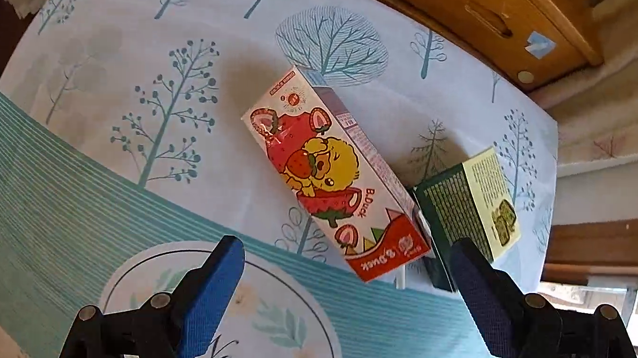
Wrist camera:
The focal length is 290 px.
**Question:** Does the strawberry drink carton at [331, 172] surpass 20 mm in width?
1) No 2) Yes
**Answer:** 2

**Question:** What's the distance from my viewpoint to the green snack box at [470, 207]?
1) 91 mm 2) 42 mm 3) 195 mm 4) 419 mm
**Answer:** 3

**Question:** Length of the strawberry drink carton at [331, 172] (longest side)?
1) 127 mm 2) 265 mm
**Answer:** 1

